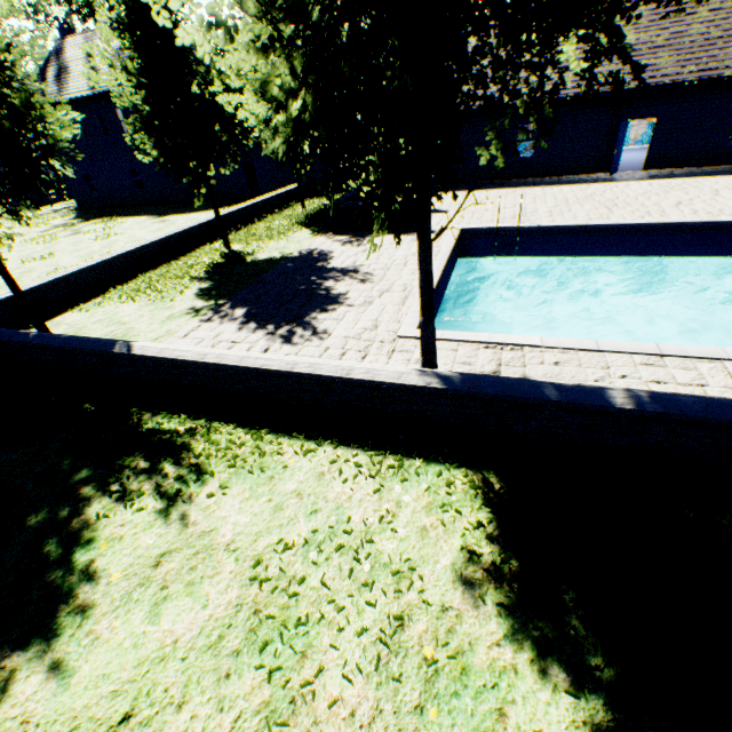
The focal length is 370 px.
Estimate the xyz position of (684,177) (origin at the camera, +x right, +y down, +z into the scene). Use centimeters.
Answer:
(1380, -815, 1586)

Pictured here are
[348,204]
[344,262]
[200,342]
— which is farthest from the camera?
[348,204]

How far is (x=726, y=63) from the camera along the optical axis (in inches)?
610

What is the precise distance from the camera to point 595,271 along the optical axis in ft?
40.3

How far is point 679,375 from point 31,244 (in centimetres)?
2717

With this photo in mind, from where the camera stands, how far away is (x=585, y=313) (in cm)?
1153

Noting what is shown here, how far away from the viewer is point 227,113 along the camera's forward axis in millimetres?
12430

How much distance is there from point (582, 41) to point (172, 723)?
21.7ft

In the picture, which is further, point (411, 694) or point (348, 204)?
point (348, 204)

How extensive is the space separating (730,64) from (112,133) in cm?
3526

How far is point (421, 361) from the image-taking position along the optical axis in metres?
5.53

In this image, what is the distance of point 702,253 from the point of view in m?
11.1

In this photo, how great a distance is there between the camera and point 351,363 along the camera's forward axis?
16.0ft

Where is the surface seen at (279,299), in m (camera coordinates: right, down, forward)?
(-2.18, -1.69, 9.25)

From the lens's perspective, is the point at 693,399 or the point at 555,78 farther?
the point at 555,78

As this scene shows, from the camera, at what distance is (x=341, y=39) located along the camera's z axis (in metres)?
3.27

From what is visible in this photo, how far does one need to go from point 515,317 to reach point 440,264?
12.7 feet

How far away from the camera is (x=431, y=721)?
253 centimetres

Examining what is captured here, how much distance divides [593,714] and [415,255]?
1020 cm

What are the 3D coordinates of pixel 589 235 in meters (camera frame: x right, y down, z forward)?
(7.19, -4.21, 11.77)

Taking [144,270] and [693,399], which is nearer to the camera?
[693,399]

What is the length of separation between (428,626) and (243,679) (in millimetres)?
1498

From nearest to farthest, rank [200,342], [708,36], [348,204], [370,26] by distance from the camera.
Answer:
[370,26] < [200,342] < [348,204] < [708,36]
